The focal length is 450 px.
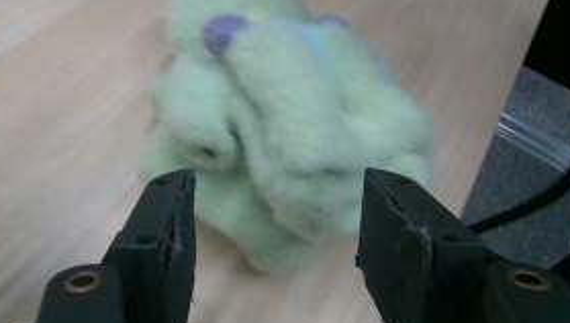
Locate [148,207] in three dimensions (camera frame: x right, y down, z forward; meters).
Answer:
(-0.026, 0.009, 0.082)

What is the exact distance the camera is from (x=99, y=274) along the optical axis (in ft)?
0.213

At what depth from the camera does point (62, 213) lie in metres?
0.145

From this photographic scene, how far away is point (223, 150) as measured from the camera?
135 mm

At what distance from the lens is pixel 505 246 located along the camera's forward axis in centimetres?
99.5

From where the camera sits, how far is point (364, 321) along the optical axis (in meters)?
0.154

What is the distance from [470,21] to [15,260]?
25.3 cm

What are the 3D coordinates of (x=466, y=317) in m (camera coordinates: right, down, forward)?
(0.030, 0.026, 0.075)

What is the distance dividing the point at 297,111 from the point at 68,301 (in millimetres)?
82

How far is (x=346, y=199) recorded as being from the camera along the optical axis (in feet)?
0.417

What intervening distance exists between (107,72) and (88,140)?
0.114 ft

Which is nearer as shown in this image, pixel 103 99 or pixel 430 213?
pixel 430 213

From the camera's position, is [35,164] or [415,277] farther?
[35,164]

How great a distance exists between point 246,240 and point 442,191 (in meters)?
0.096

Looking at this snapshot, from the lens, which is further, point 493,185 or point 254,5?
point 493,185

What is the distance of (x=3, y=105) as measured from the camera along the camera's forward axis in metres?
0.160

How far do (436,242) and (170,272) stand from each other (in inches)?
1.74

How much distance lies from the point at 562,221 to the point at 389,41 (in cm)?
103.6

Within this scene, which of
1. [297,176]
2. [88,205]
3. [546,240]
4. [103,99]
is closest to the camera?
[297,176]

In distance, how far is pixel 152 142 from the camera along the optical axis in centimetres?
15.6

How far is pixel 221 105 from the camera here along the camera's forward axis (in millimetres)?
136

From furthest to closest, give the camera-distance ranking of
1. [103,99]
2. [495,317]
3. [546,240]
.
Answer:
1. [546,240]
2. [103,99]
3. [495,317]

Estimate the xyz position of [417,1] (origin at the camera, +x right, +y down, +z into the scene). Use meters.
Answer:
(0.074, -0.090, 0.259)
